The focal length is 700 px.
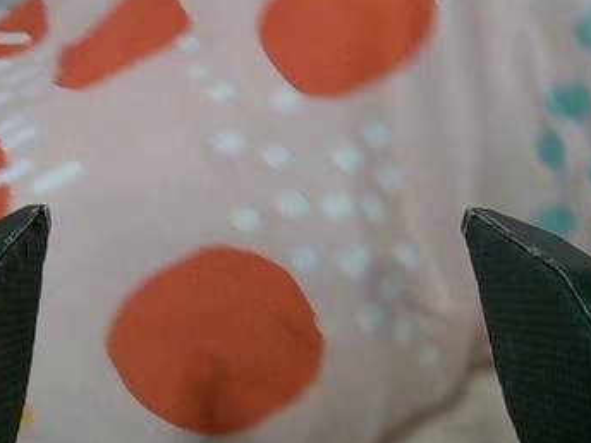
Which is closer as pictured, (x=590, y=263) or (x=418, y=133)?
(x=590, y=263)

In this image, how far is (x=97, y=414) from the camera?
217 mm

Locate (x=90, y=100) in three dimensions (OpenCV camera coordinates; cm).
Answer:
(-7.4, -4.3, 23.8)

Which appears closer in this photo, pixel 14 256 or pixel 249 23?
pixel 14 256

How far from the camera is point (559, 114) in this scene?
0.673 feet

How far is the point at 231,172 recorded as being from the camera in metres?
0.221

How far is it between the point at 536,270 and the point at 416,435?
0.443 feet

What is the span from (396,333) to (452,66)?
0.265 feet

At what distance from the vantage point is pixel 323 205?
21.0 centimetres

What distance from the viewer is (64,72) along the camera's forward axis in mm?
250

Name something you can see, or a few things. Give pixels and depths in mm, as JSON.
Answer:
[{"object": "spotted pillow", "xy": [234, 165], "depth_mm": 221}]

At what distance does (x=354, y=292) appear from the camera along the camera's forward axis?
209mm

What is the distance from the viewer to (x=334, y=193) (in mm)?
209

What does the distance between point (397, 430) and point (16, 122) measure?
6.31 inches

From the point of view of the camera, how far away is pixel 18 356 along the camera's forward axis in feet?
0.298

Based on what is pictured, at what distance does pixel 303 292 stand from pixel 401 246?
1.24 inches

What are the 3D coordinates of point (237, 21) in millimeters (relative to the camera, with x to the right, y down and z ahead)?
(-21, -72, 242)
